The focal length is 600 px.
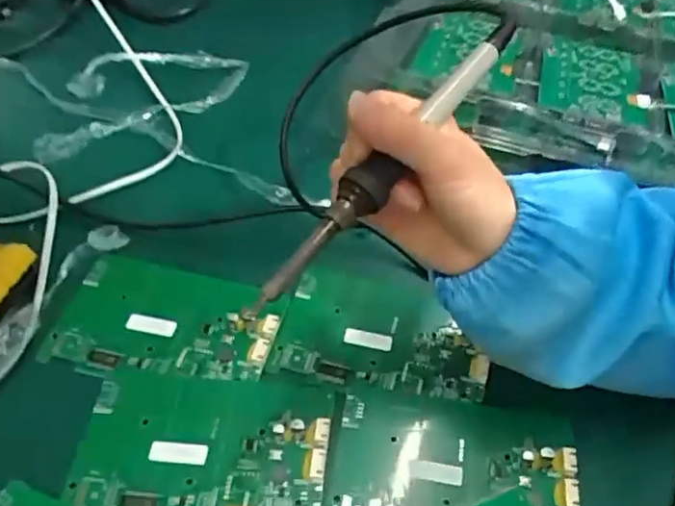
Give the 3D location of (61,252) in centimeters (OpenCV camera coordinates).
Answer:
(-18.3, -0.1, 41.9)

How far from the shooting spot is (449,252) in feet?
1.00

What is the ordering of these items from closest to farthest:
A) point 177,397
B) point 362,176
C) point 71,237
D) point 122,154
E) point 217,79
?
point 362,176
point 177,397
point 71,237
point 122,154
point 217,79

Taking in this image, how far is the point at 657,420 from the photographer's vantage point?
336mm

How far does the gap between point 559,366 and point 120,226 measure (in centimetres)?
30.3

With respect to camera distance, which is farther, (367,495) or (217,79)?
(217,79)

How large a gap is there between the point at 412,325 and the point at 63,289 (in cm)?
22.8

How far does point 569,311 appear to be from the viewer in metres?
0.29

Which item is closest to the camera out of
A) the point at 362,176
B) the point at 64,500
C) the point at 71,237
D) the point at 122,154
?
the point at 362,176

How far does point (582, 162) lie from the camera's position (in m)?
0.44

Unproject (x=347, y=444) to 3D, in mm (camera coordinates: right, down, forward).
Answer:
(6, 107, 338)

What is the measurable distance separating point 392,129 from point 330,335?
0.535 feet

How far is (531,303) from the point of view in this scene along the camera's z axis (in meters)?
0.29

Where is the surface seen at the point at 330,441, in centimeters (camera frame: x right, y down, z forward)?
(-0.3, 10.4, 33.7)

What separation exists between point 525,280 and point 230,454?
183mm

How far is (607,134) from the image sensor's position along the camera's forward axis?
43.0 cm

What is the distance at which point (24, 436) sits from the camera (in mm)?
341

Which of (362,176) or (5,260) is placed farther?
(5,260)

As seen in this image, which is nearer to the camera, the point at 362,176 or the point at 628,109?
the point at 362,176

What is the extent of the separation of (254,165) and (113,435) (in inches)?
10.31

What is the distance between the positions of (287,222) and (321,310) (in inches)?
2.77

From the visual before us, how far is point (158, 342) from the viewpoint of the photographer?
382 millimetres

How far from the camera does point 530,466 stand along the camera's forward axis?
32.7cm
